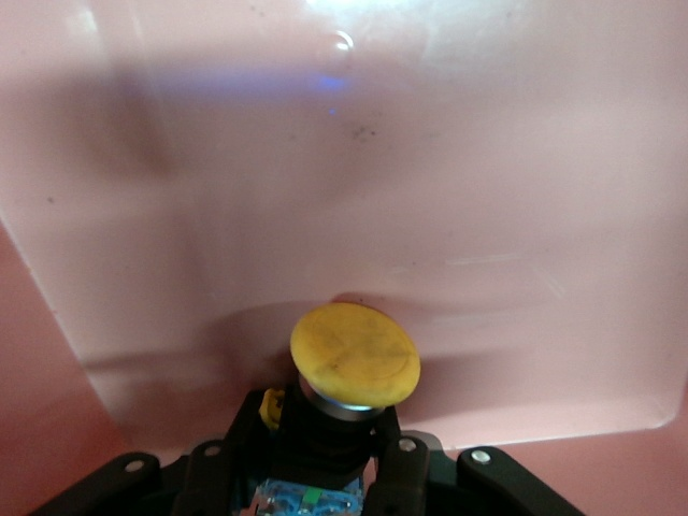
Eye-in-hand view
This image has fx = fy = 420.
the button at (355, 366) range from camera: 12.0 centimetres
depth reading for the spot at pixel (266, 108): 11.1 centimetres
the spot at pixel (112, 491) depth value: 9.7 centimetres
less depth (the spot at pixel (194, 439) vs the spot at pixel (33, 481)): The spot at pixel (33, 481)
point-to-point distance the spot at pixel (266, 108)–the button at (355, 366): 7.6 centimetres
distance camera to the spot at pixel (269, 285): 13.6 centimetres
